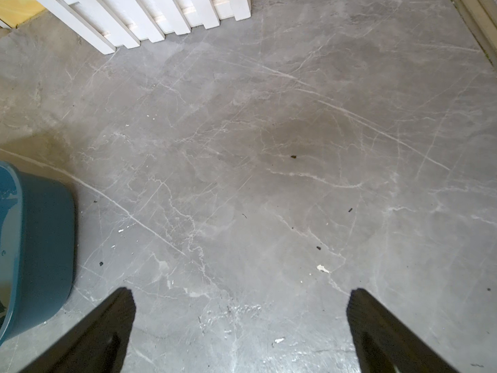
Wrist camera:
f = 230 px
The white fence planter @ (x=125, y=3) is to the right of the end effector, true? True or false?
=> false
How far is the white fence planter @ (x=125, y=3) beyond where the jaws currently end, along the gripper axis? Roughly is fine. Answer in a sentence.
=> Depth-wise, along the approach, the white fence planter @ (x=125, y=3) lies in front of the fingers by 23 centimeters.
camera view, up or down, to get the fingers pointed at the white fence planter @ (x=125, y=3)
Answer in a sentence.
=> The gripper, to aim squarely at the white fence planter @ (x=125, y=3), must move in the image up.
